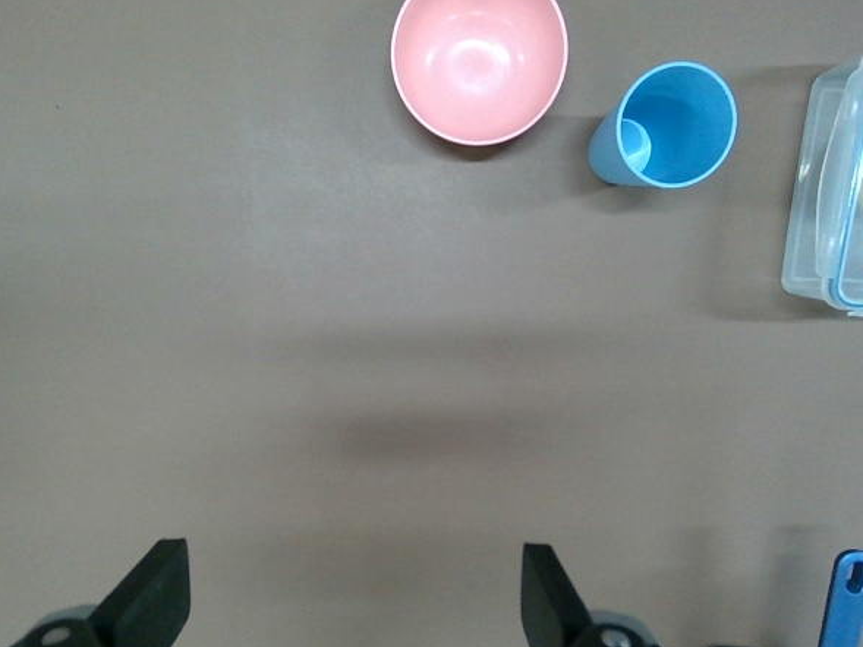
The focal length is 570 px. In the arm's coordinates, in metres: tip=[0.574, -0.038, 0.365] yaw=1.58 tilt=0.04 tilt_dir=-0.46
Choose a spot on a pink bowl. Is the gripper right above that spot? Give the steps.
Pink bowl: at (476, 60)
Going straight down, the gripper lands at: (388, 355)
Gap right in the image: about 0.076 m
Gap up in the image: about 0.249 m
Image right, in the arm's axes = (cos(yaw), sin(yaw)) = (cos(1.58), sin(1.58)) = (-0.009, 1.000)
Image up, in the arm's axes = (-sin(yaw), cos(yaw)) = (-1.000, -0.009)
Move = gap right * image right + gap up * image up = 0.076 * (-0.009, 1.000) + 0.249 * (-1.000, -0.009) = (-0.250, 0.074) m
Goal = tip + move = (0.574, -0.038) + (-0.250, 0.074) = (0.324, 0.036) m
Distance to move = sqrt((-0.250)^2 + 0.074^2) = 0.261 m
Lined up (within 0.02 m)? 0.261 >= 0.02, so no
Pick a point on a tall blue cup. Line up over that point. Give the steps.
Tall blue cup: at (668, 133)
Going straight down, the gripper lands at: (388, 355)
Gap right in the image: about 0.232 m
Gap up in the image: about 0.187 m
Image right, in the arm's axes = (cos(yaw), sin(yaw)) = (cos(1.58), sin(1.58)) = (-0.009, 1.000)
Image up, in the arm's axes = (-sin(yaw), cos(yaw)) = (-1.000, -0.009)
Move = gap right * image right + gap up * image up = 0.232 * (-0.009, 1.000) + 0.187 * (-1.000, -0.009) = (-0.189, 0.230) m
Goal = tip + move = (0.574, -0.038) + (-0.189, 0.230) = (0.385, 0.192) m
Distance to move = sqrt((-0.189)^2 + 0.230^2) = 0.298 m
Already lined up (within 0.02 m)? 0.298 >= 0.02, so no
